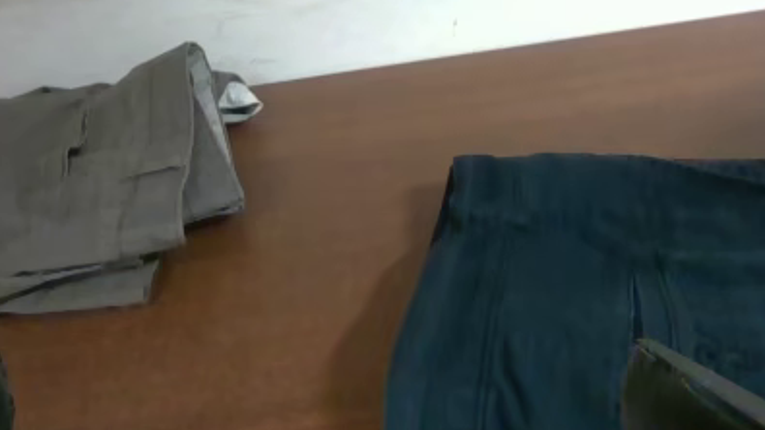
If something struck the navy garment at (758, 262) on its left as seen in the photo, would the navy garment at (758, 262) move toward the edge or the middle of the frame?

the edge

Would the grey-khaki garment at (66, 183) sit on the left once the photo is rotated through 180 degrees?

no

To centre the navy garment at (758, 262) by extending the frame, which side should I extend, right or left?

right

